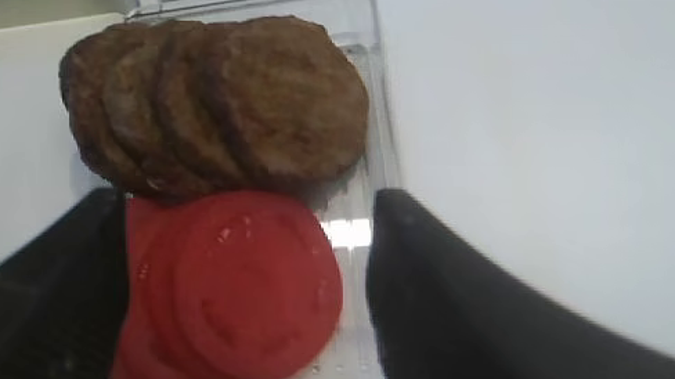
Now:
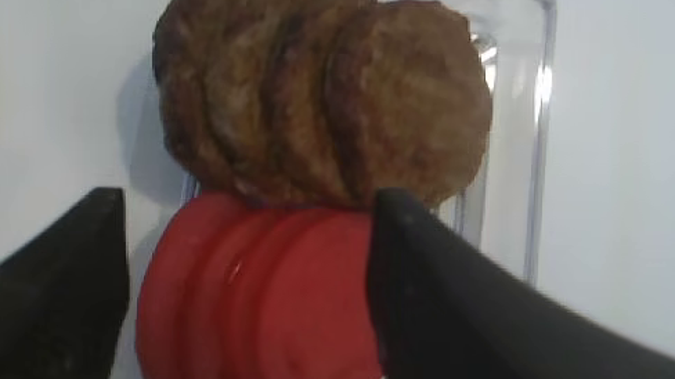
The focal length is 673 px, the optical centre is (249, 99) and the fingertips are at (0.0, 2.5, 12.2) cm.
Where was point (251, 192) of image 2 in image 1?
[161, 187]
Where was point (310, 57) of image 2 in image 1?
[184, 65]
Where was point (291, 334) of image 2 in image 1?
[213, 301]
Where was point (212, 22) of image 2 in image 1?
[104, 57]
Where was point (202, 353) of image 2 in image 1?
[136, 329]
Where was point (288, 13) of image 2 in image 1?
[167, 42]
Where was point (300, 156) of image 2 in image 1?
[188, 141]
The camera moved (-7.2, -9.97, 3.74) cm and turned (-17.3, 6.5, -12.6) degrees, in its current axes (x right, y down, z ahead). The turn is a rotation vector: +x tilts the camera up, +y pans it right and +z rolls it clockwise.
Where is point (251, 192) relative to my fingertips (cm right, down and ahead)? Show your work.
In image 1: (161, 187)
Lens distortion: small
Without the rotation = (161, 187) rotated by (17.3, -6.5, 12.6) degrees = (86, -48)
Disparity in y = -48 - 192 = -240 px
Pixels from centre = -48 - 99 = -147 px
Depth = (focal length × move down - pixels from centre × move ahead) / disparity = (673 × (-9.97) - (-147) × 3.74) / (-240) = (-6709.81 - (-549.78)) / (-240) = -6160.03 / (-240) = 25.7 cm
Right of the camera = (x - centre x) × depth / focal length = (251 - 249) × 25.7 / 673 = 0.1 cm
Down from the camera = (y - centre y) × depth / focal length = (192 - 99) × 25.7 / 673 = 3.6 cm
From the fingertips = (right, down, depth) - fingertips = (0.1, 3.6, 25.7) - (0.0, 2.5, 12.2) = (0.1, 1.1, 13.5) cm
Would the fingertips close on that exact spot? no
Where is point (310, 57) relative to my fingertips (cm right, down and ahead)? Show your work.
In image 1: (184, 65)
Lens distortion: small
Without the rotation = (184, 65) rotated by (17.3, -6.5, 12.6) degrees = (132, -174)
Disparity in y = -174 - 57 = -231 px
Pixels from centre = -174 - 99 = -273 px
Depth = (focal length × move down - pixels from centre × move ahead) / disparity = (673 × (-9.97) - (-273) × 3.74) / (-231) = (-6709.81 - (-1021.02)) / (-231) = -5688.79 / (-231) = 24.6 cm
Right of the camera = (x - centre x) × depth / focal length = (310 - 249) × 24.6 / 673 = 2.2 cm
Down from the camera = (y - centre y) × depth / focal length = (57 - 99) × 24.6 / 673 = -1.5 cm
From the fingertips = (right, down, depth) - fingertips = (2.2, -1.5, 24.6) - (0.0, 2.5, 12.2) = (2.2, -4.0, 12.4) cm
Would the fingertips close on that exact spot? no
